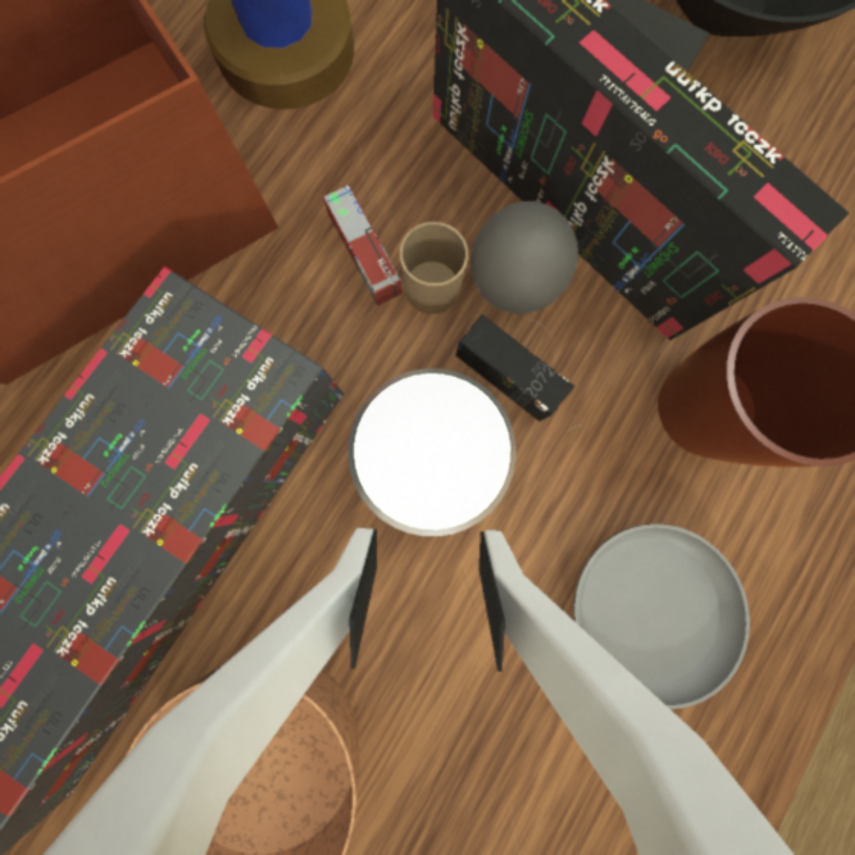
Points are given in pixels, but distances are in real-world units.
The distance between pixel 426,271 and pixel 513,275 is 2.6 inches.
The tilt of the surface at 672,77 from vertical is 90°.
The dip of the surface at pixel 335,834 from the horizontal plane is 84°.
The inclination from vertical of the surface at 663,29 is 90°.
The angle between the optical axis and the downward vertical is 8°.
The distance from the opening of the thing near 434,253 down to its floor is 1.4 inches.
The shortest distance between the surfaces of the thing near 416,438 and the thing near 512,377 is 0.5 inches.
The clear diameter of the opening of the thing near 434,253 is 1.3 inches.
